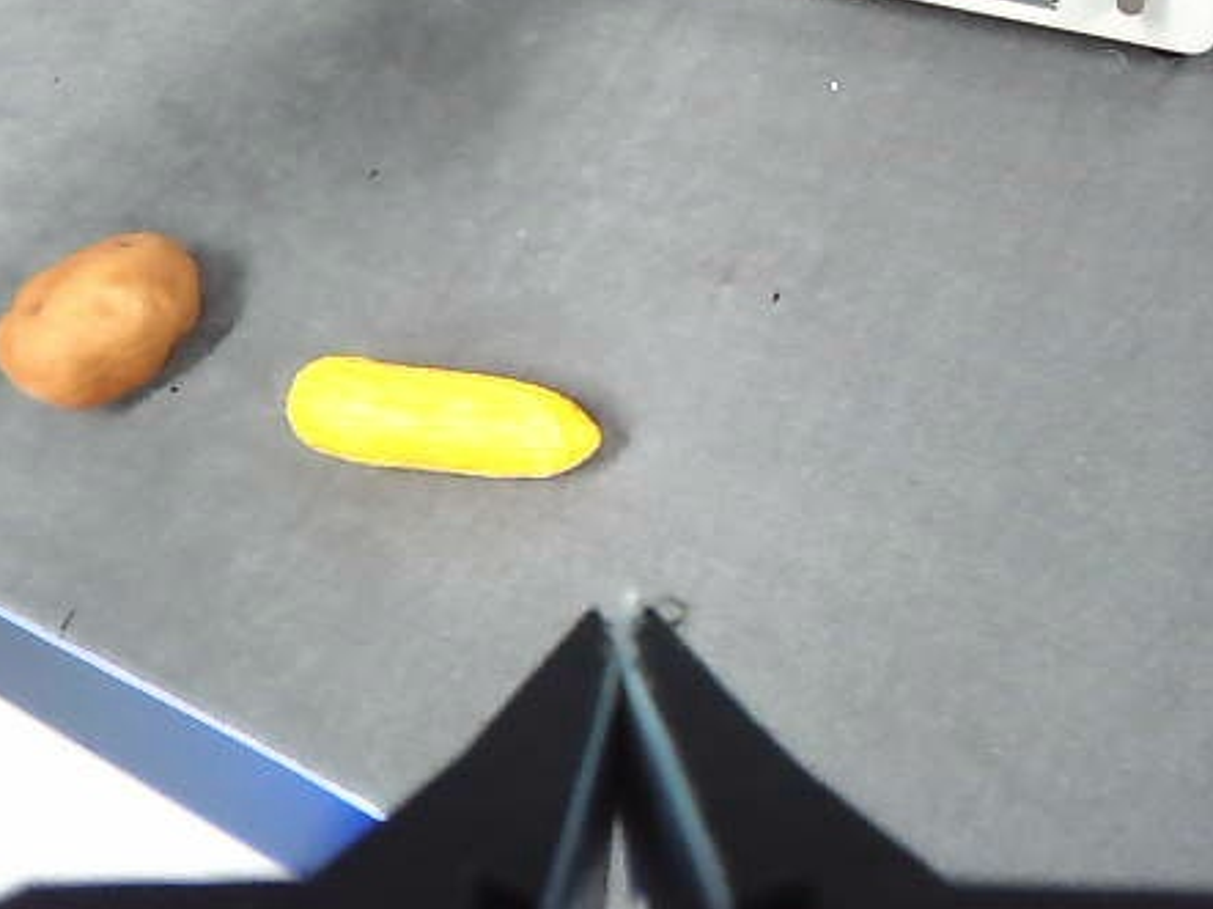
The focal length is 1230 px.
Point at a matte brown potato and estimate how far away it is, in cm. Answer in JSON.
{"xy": [97, 319], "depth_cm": 53.4}
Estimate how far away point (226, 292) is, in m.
0.593
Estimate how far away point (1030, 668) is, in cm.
43.7
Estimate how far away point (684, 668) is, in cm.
11.6
